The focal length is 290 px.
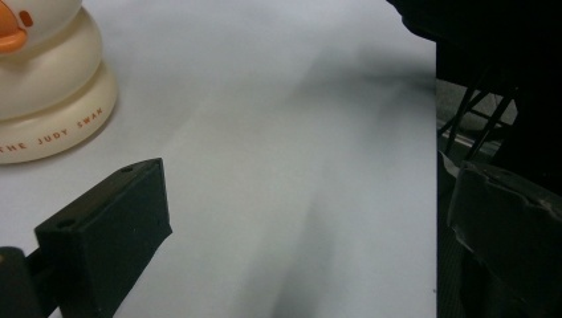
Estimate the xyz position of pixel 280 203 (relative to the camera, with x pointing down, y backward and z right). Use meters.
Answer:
(0.028, -0.181, 0.000)

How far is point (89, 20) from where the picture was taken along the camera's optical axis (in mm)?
163

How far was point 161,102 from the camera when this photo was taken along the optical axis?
8.47 inches

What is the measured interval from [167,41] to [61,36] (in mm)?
132

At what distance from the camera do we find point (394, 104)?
0.267 metres

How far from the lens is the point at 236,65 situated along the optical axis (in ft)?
0.849

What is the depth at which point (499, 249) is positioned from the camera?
0.231ft

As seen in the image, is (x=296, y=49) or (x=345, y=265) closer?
(x=345, y=265)

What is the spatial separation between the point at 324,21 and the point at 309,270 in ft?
0.951

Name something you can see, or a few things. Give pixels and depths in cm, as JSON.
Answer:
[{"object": "holder", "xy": [45, 85], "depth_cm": 13.9}]

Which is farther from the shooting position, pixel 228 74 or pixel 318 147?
pixel 228 74

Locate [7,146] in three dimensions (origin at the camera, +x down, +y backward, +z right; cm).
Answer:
(-0.7, -14.7, -14.0)

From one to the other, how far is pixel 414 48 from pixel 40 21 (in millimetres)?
347

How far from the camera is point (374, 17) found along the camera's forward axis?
1.216ft

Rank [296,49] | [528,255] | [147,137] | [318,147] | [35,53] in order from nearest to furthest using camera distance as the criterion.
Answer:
[528,255] → [35,53] → [147,137] → [318,147] → [296,49]

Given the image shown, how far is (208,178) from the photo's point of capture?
183 millimetres

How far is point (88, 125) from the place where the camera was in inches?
6.71

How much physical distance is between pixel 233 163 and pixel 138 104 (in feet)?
0.285
